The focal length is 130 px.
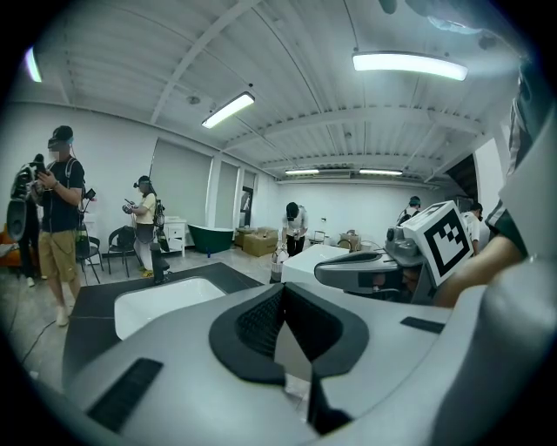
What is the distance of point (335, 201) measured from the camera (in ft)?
15.826

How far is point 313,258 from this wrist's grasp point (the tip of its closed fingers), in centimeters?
182.9

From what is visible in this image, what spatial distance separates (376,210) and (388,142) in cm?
257.8

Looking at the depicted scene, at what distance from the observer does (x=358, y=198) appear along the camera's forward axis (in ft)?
14.552

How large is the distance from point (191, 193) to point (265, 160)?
2730 mm

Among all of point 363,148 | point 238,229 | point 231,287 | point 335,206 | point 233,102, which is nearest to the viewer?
point 231,287

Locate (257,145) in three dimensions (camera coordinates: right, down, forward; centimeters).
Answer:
(-66.9, -212.0, 337.8)

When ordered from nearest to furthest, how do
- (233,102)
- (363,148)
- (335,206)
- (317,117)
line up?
(233,102), (317,117), (363,148), (335,206)

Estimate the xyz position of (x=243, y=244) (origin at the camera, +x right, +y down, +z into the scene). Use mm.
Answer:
(-1041, 662, 3523)

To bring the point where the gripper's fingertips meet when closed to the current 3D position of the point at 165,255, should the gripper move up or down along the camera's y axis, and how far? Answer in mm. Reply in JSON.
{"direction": "down", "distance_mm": 708}

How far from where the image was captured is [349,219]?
15.041ft

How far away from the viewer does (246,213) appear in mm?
5112

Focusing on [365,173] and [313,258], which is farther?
[365,173]

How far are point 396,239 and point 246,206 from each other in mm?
5176

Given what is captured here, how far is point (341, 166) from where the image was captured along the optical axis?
13.310 feet

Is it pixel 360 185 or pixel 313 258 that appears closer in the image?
pixel 313 258

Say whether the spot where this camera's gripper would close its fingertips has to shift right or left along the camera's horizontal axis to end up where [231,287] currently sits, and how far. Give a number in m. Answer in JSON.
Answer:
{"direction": "left", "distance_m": 0.254}

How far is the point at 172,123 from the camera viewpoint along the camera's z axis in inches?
78.73

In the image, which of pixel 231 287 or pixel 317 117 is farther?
pixel 317 117

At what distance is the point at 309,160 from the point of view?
3.841 meters

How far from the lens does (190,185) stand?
296.9 cm

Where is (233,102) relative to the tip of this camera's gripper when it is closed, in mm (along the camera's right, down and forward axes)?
(-659, -1680, 1283)

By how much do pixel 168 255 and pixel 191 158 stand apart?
2.432 metres

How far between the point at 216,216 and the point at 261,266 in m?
2.144

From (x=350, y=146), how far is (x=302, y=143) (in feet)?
3.994

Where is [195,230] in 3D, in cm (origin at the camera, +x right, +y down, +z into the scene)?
(-192.3, 22.5, 265.3)

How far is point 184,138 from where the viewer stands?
251.0cm
